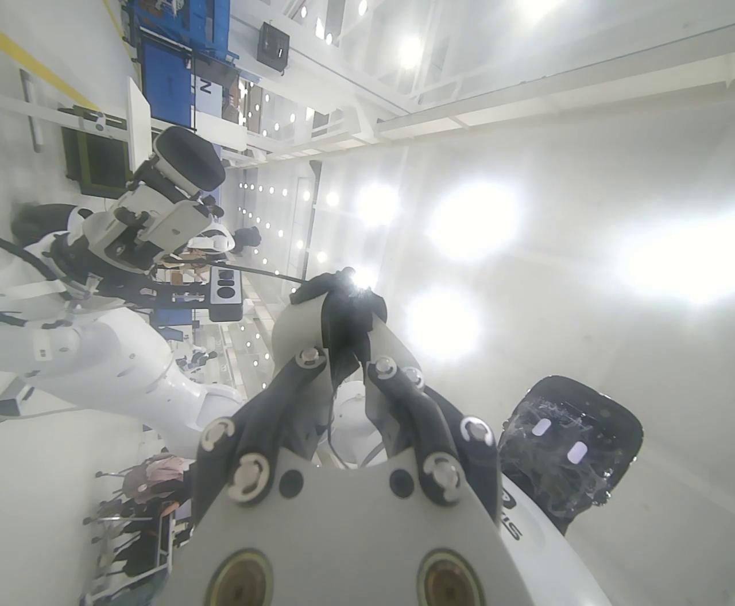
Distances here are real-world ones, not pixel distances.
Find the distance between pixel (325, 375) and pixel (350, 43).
7.18 m.

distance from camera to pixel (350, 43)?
5.09 m.

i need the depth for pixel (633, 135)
2.77 m.

